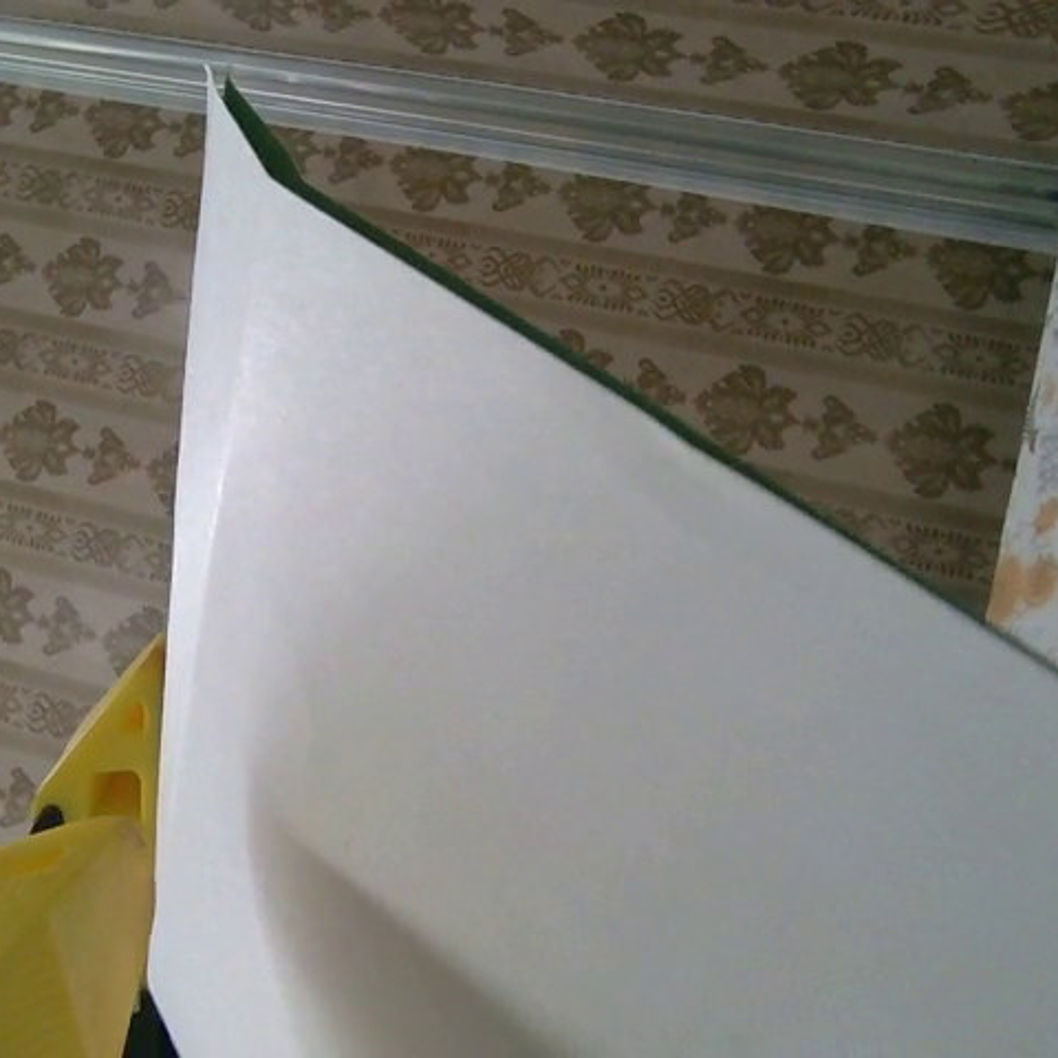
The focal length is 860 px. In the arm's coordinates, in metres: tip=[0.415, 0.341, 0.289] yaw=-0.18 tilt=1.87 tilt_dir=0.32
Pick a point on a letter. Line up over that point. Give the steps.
Letter: at (589, 662)
Going straight down, the gripper lands at: (529, 889)
Error right in the image ~ 0.018 m
Error up in the image ~ -0.019 m (measured in the arm's xy plane; from this camera angle, the point appears above the landing spot)
Image right, in the arm's axes = (cos(yaw), sin(yaw)) = (cos(-0.18), sin(-0.18)) = (0.984, -0.179)
Image up, in the arm's axes = (-sin(yaw), cos(yaw)) = (0.179, 0.984)
Move = error right * image right + error up * image up = 0.018 * (0.984, -0.179) + (-0.019) * (0.179, 0.984) = (0.014, -0.022) m
New position = tip + move = (0.415, 0.341) + (0.014, -0.022) = (0.429, 0.319) m
Distance to move = sqrt(0.014**2 + (-0.022)**2) = 0.026 m
Lined up already (within 0.02 m)? 0.026 >= 0.02, so no
